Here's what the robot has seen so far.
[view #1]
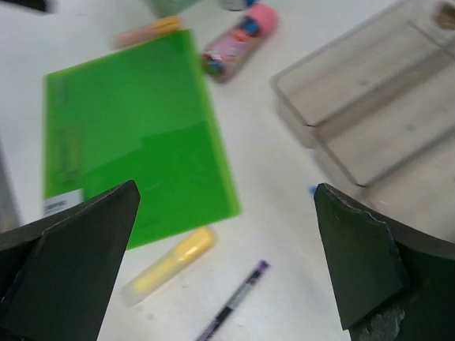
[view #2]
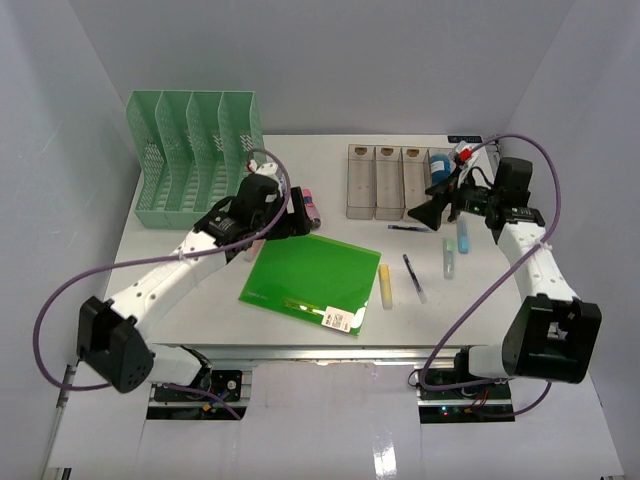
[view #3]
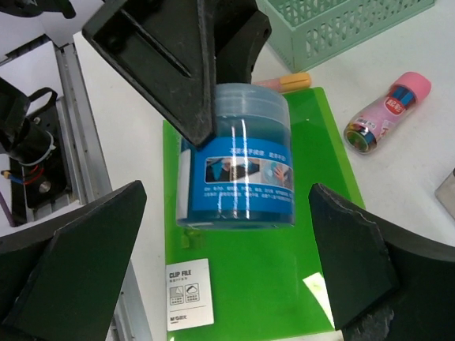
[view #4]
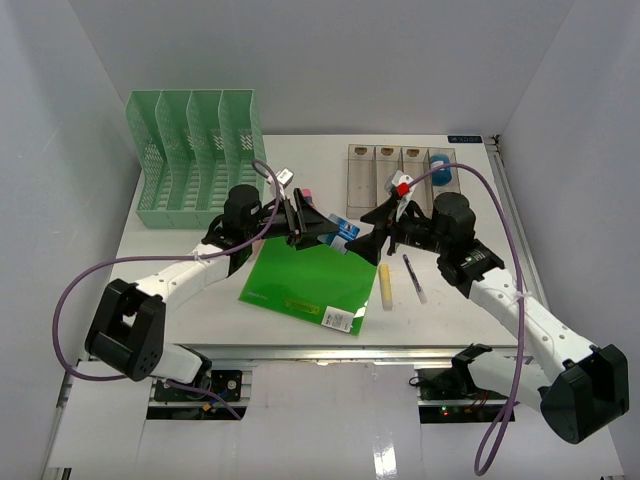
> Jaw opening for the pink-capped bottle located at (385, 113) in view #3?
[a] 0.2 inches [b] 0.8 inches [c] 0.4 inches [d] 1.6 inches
d
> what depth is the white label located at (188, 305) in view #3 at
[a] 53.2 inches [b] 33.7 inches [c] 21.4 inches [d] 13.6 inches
d
